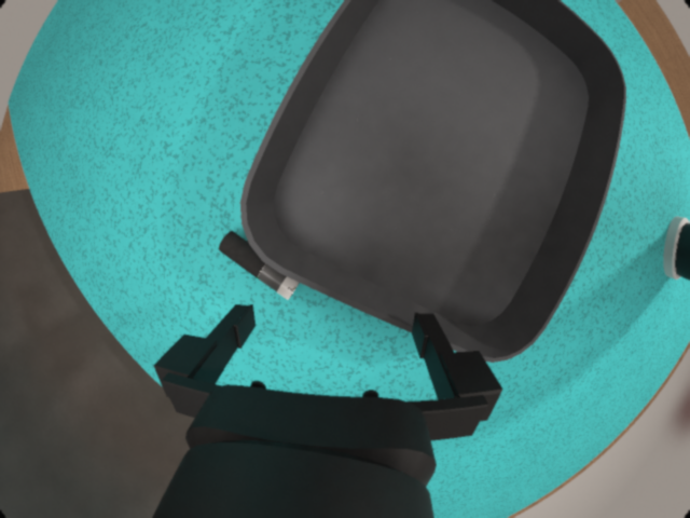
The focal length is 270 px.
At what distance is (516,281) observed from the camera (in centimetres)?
18.8

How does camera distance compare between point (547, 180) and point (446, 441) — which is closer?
point (547, 180)

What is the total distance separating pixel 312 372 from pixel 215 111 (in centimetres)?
23.7

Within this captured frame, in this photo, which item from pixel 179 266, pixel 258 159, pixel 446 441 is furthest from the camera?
pixel 446 441

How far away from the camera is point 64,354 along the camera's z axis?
297mm

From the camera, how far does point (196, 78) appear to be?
0.536 ft

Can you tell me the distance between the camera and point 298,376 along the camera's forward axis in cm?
22.3

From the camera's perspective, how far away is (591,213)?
0.427 feet

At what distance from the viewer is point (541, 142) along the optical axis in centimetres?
15.9

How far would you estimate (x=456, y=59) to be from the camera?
14.9 cm

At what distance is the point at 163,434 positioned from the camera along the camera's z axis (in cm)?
37.7

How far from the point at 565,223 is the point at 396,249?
0.14 metres

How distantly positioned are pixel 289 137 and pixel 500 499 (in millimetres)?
640

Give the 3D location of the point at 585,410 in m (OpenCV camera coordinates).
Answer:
(0.360, 0.226, 0.230)

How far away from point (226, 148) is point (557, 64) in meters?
0.30

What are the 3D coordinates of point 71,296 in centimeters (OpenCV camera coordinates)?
(-65.9, 9.0, 39.0)

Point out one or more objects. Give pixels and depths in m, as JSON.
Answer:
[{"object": "bin", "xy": [442, 164], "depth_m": 0.171}, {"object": "battery", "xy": [256, 266], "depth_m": 0.180}]

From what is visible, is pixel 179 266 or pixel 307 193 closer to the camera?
pixel 307 193
